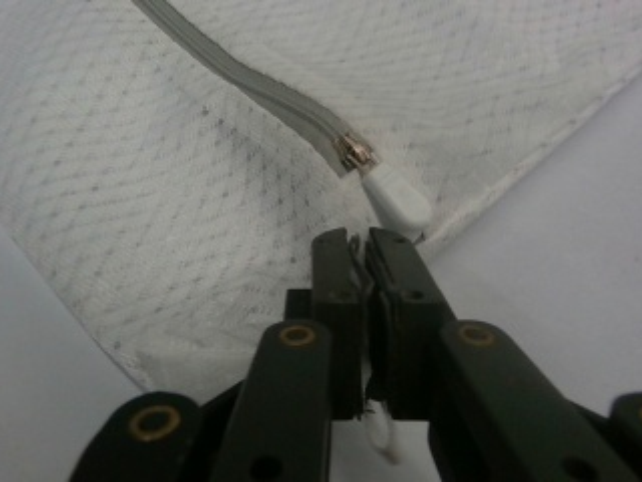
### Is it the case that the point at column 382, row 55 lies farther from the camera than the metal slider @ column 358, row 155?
yep

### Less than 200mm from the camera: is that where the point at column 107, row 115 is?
yep

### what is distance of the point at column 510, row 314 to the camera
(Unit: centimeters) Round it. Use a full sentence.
The point at column 510, row 314 is at a depth of 12cm.

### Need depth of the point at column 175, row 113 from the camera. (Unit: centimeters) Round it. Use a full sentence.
The point at column 175, row 113 lies at roughly 14cm from the camera.

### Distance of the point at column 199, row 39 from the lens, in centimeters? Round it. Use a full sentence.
Along the camera's viewing axis, the point at column 199, row 39 is 15cm out.

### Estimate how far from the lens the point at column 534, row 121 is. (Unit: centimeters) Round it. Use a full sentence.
From where the picture was taken, the point at column 534, row 121 is about 13cm away.

